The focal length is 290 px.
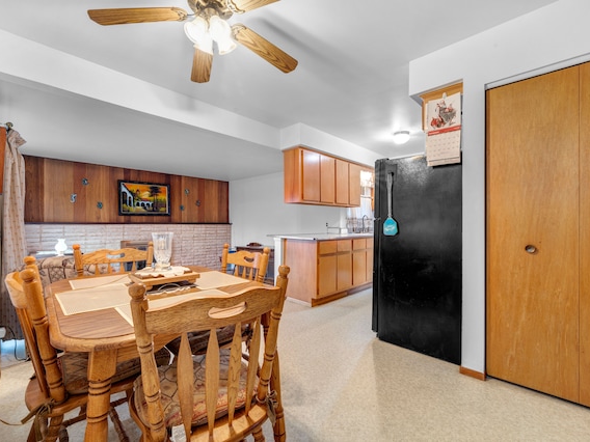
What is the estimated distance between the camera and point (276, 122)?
3573mm

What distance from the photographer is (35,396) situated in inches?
43.3

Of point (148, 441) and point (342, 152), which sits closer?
point (148, 441)

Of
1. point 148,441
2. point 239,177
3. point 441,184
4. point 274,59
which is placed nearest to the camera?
point 148,441

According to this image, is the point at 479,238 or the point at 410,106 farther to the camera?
the point at 410,106

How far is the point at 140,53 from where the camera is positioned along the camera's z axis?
2.11m

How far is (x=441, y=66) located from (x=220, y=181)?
537 cm

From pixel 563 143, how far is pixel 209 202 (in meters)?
5.93

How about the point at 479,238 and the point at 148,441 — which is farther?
the point at 479,238

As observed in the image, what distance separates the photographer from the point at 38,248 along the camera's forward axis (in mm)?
4403

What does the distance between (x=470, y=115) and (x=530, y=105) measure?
0.33 metres

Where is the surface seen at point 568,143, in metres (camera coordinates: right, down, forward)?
(1.59, -0.45, 1.70)

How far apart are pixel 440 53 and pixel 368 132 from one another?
1.80 m

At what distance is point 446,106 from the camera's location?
7.12 ft

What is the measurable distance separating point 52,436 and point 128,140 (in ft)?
10.7

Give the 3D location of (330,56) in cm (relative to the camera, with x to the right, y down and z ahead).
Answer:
(27, -125, 222)

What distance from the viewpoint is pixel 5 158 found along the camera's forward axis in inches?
94.7

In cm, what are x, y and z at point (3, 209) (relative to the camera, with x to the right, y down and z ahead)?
(-249, -10, 247)

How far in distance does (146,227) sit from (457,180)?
524 centimetres

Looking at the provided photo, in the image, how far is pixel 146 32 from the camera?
74.8 inches

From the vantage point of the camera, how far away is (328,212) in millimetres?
5275

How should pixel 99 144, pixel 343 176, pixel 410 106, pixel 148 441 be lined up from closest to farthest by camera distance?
1. pixel 148 441
2. pixel 410 106
3. pixel 99 144
4. pixel 343 176

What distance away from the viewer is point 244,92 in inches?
108
